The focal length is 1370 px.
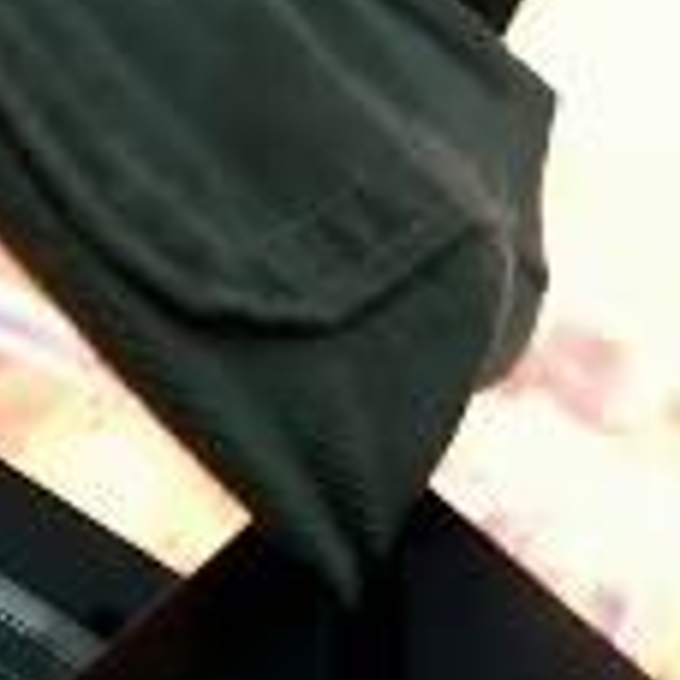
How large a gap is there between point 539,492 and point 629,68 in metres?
0.149

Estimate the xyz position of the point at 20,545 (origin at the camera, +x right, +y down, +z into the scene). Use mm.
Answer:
(-108, 70, 464)

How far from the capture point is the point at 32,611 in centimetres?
46.3

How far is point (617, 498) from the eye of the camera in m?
0.468

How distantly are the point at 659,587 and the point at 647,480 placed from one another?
0.037m

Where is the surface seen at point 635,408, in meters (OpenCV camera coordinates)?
(0.101, 0.023, 0.468)

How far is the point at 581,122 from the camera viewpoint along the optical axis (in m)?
0.469

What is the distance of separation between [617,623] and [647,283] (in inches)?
4.59

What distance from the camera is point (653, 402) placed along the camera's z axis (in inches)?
18.45

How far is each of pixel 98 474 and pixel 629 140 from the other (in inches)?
8.46

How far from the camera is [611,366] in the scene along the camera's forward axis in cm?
46.8

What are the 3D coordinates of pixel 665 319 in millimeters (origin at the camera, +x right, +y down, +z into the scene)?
(111, -7, 469)

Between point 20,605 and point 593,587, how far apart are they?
7.65 inches

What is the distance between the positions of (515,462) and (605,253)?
0.255 ft

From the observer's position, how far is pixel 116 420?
18.33 inches

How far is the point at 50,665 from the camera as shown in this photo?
1.517 feet

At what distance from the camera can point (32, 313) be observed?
0.465m

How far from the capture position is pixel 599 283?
0.468m
